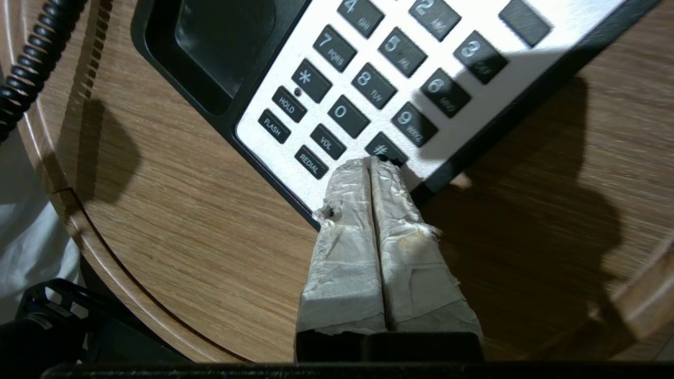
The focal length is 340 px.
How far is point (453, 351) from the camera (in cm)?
6.3
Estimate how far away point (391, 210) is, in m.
0.096
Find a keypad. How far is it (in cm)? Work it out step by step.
Location: (368, 82)
Opposite edges: (359, 72), (388, 100)
Size in the image = √((388 - 359)² + (100 - 72)²) = 40 px
True size ≈ 1.4 cm
Depth = focal length · true size / size in the image = 340 · 1.4 / 40 = 11.9 cm
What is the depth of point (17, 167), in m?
0.504
